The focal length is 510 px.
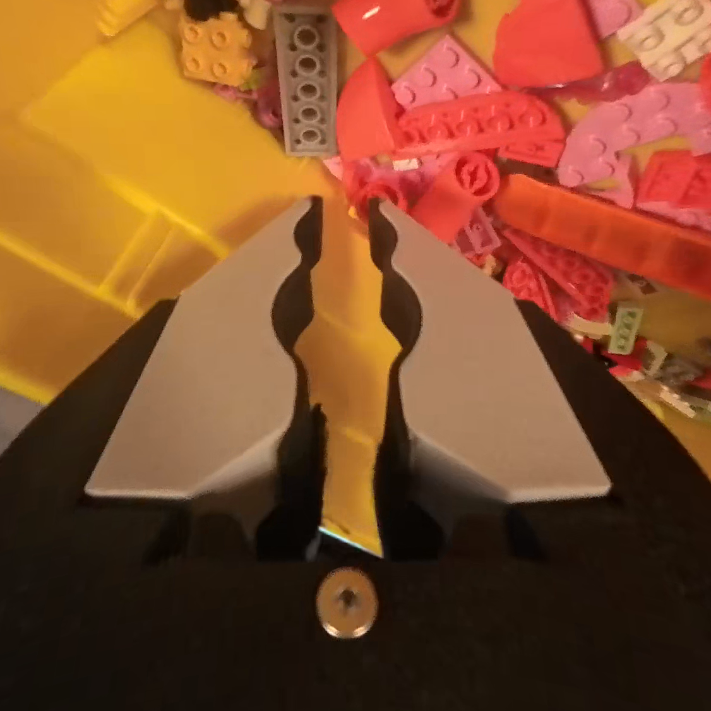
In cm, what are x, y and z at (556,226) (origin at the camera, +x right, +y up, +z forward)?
(6.0, 4.1, 14.7)

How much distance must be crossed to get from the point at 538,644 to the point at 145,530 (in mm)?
43

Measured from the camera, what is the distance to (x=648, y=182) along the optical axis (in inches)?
5.22

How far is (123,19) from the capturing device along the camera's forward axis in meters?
0.112

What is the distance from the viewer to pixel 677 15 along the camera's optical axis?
0.314ft

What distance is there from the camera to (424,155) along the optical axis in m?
0.143

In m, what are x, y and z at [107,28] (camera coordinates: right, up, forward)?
(-0.062, 0.083, 0.113)

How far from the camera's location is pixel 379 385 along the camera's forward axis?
169 millimetres

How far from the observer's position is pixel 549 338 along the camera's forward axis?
89 mm

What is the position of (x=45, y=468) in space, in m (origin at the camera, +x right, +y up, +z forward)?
(-0.040, -0.013, 0.070)

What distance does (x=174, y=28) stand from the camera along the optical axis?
5.08 inches

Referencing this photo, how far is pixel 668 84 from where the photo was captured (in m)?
0.109

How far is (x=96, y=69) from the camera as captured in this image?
121 mm
